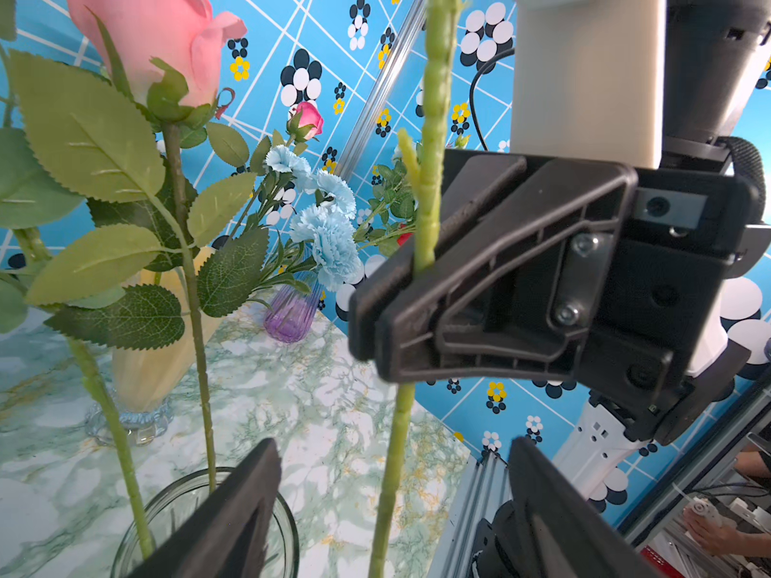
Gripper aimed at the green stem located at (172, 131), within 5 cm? No
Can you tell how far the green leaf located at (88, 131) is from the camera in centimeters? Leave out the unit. 11.1
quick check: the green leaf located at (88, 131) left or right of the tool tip left
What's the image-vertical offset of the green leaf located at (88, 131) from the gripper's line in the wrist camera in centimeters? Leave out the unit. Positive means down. -7.8
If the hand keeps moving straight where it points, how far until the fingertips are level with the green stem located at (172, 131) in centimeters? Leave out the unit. 9.8
